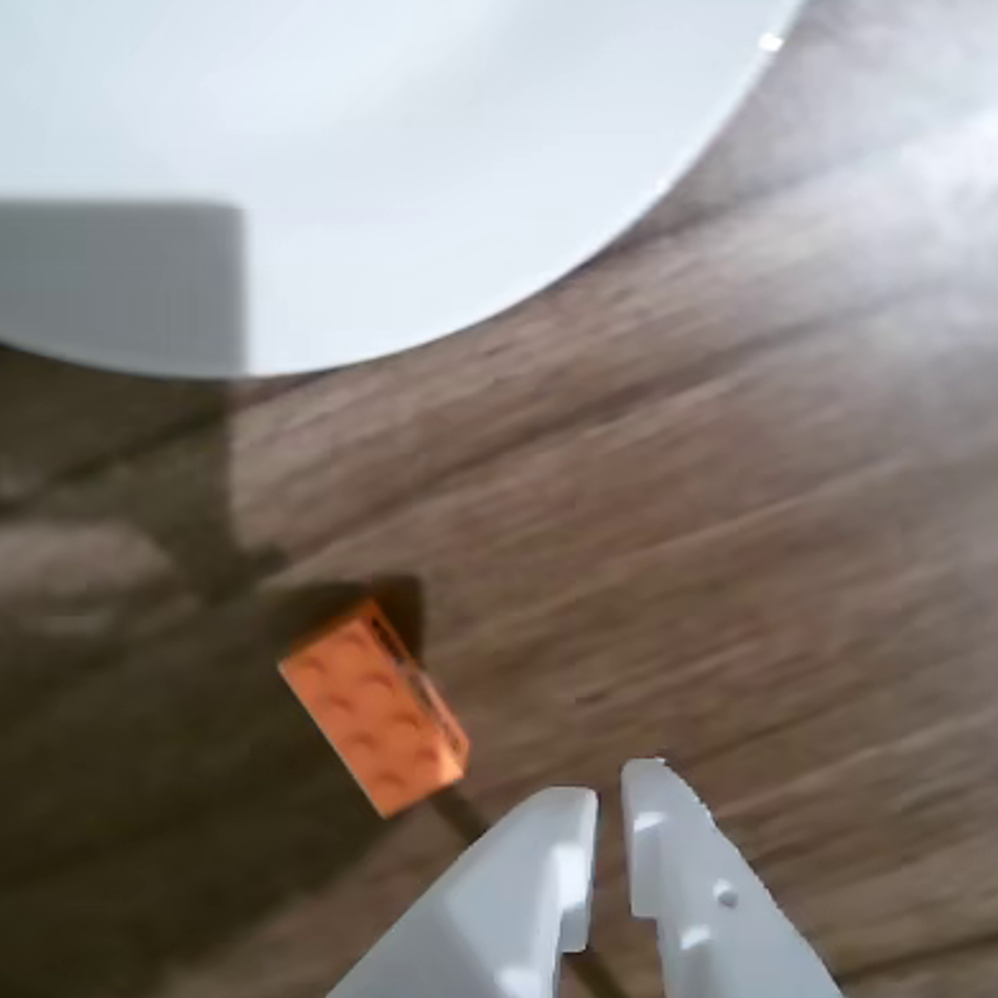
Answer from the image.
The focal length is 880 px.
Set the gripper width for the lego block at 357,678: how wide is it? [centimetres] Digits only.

2.1

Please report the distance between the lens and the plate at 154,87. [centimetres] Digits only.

15.2

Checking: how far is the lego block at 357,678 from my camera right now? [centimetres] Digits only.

15.7

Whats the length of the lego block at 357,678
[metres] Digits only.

0.036

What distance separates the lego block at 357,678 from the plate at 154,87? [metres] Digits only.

0.108

